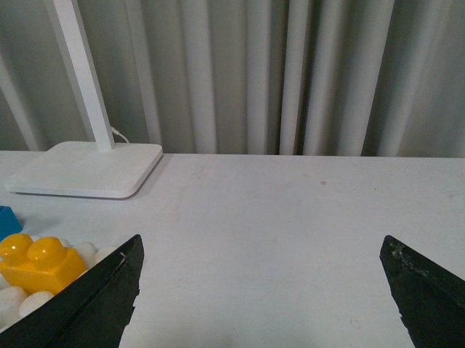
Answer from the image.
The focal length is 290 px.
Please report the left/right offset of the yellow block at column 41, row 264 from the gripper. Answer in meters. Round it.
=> 0.17 m left
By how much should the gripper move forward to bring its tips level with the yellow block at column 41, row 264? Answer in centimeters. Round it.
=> 9 cm
